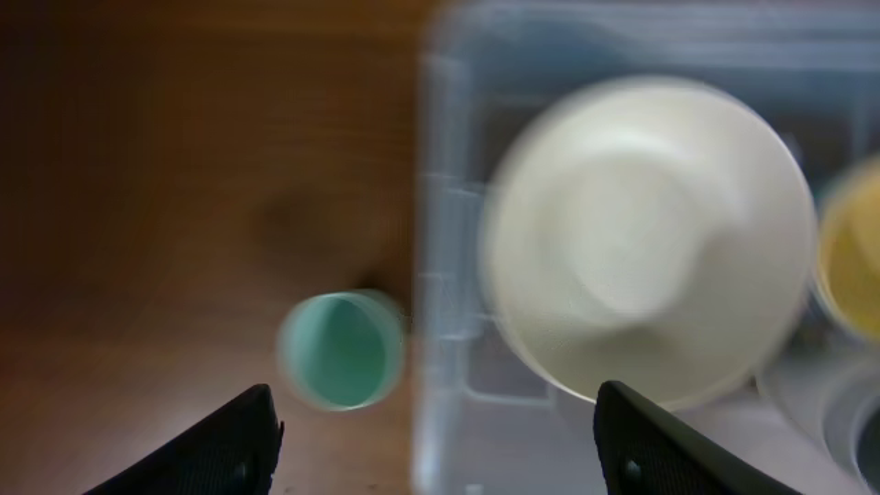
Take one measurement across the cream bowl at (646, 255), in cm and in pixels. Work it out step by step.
Actual size ≈ 20.6 cm
Edges: (484, 221), (814, 260)
Size in pixels = √((814 - 484)² + (260 - 221)²) = 332 px
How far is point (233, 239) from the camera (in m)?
0.380
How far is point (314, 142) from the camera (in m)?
0.366
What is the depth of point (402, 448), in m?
0.382
